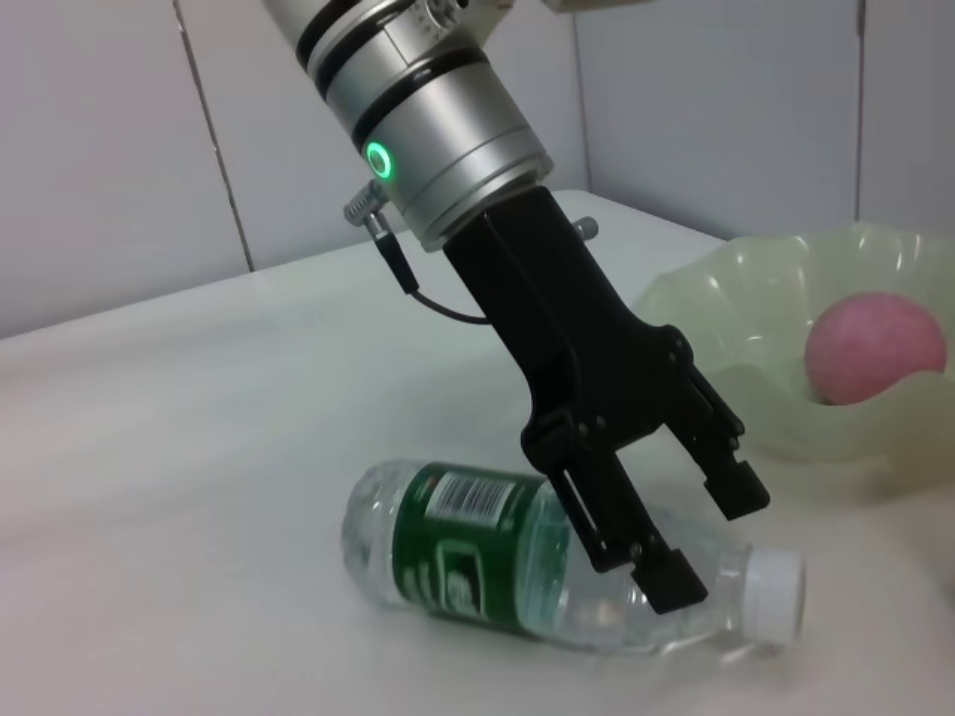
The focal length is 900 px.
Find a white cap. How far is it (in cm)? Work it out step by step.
Location: (773, 592)
Edge pixels: (771, 643), (777, 550)
Size in pixels = √((777 - 771)² + (643 - 550)²) = 93 px
Actual size ≈ 3.3 cm
Distance from the camera = focal length × actual size / size in pixels = 900 × 3.3 / 93 = 31.9 cm
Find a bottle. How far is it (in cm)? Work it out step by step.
Location: (463, 543)
Edge pixels: (347, 514), (800, 618)
Size in pixels = √((800 - 347)² + (618 - 514)²) = 465 px
Actual size ≈ 18.5 cm
Distance from the camera = focal length × actual size / size in pixels = 900 × 18.5 / 465 = 35.8 cm
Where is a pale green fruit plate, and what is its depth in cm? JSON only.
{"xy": [743, 305], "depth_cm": 54.9}
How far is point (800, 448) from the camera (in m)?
0.432
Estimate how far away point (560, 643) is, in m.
0.361
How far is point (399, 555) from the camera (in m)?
0.364
